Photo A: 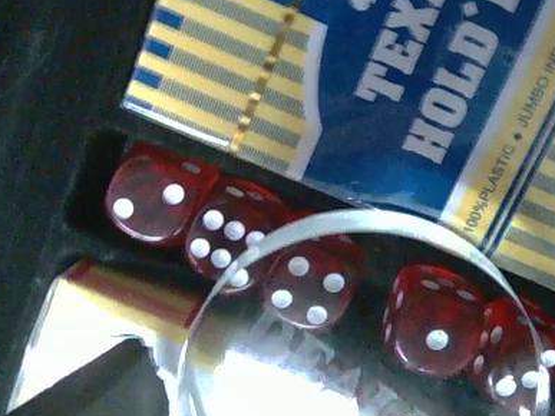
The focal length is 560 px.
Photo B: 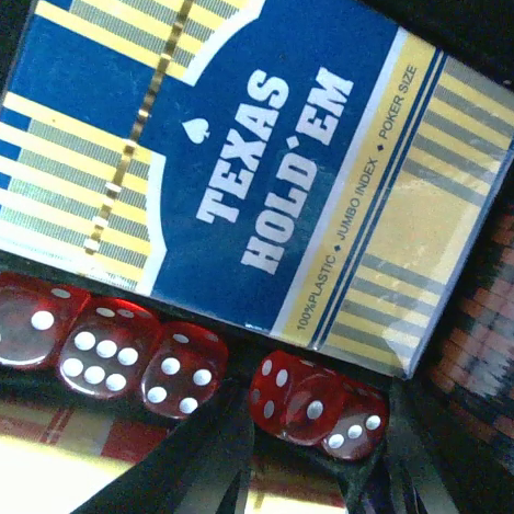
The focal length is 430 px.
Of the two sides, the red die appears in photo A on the right.
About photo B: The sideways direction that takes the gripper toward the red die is left.
